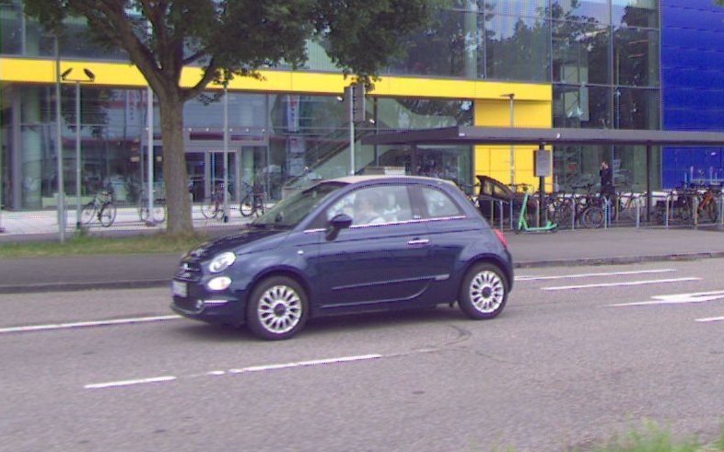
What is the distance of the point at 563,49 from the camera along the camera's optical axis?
5687 cm

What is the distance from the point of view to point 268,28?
1582cm

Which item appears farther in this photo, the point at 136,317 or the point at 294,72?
the point at 294,72

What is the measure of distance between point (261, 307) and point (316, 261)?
0.66 meters

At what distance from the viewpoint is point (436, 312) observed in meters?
9.38

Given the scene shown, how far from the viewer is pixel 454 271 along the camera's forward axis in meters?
9.33

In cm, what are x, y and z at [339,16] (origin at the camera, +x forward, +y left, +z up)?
(1772, 42, 398)

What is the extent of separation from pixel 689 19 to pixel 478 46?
1286 centimetres

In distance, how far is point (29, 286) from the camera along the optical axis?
1250cm

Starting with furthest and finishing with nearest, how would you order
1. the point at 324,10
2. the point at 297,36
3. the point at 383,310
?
the point at 324,10, the point at 297,36, the point at 383,310

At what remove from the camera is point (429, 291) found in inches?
368

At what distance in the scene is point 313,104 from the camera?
57.8m

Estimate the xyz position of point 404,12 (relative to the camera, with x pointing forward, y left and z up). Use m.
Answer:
(19.73, -0.97, 4.53)

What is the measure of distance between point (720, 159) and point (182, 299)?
4585 cm

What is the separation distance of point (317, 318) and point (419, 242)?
1.24 meters

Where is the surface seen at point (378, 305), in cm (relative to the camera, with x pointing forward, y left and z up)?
(1007, -20, -83)

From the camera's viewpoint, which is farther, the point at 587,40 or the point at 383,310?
the point at 587,40

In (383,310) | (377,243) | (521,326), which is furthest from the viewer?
(383,310)

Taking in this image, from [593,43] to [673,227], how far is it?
124 feet

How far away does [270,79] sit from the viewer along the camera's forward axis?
36.1m

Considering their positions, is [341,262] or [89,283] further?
[89,283]

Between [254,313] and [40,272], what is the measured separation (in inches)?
255

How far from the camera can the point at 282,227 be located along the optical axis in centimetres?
856
